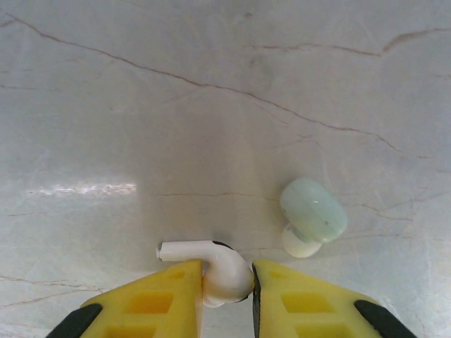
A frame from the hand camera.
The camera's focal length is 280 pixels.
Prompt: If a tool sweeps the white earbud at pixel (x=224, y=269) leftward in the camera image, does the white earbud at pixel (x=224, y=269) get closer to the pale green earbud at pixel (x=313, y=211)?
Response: no

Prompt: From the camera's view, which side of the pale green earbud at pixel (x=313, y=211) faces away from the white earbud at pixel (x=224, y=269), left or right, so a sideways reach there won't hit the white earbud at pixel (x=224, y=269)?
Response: right

